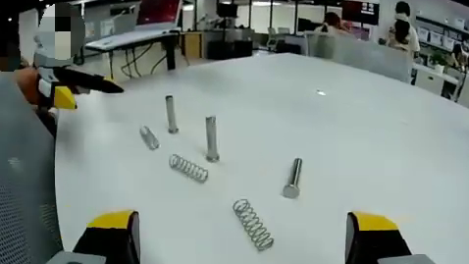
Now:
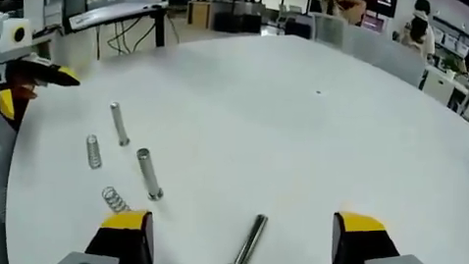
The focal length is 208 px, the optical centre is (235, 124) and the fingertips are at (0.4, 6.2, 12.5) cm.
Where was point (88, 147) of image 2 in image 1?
[143, 135]
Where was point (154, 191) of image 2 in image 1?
[212, 155]
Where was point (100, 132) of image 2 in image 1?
[149, 125]
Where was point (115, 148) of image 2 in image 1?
[167, 135]
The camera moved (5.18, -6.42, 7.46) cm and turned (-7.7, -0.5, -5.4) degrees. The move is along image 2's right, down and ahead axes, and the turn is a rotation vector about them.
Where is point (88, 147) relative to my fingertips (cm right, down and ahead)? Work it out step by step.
Match in image 1: (143, 135)
Lens distortion: too large to triangulate
Depth ~ 22.2 cm
Right of the camera ~ -19.3 cm
Down from the camera ~ 3.1 cm
From the fingertips = (right, down, depth) - fingertips = (-19.3, 3.1, 22.2) - (0.4, 6.2, 12.5) = (-19.7, -3.1, 9.7) cm
If I closed now, would that point be between the fingertips? no
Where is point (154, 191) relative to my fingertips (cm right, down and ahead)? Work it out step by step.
Match in image 1: (212, 155)
Lens distortion: too large to triangulate
Depth ~ 18.0 cm
Right of the camera ~ -7.7 cm
Down from the camera ~ 6.4 cm
From the fingertips = (right, down, depth) - fingertips = (-7.7, 6.4, 18.0) - (0.4, 6.2, 12.5) = (-8.1, 0.2, 5.5) cm
If I closed now, would that point be between the fingertips? no
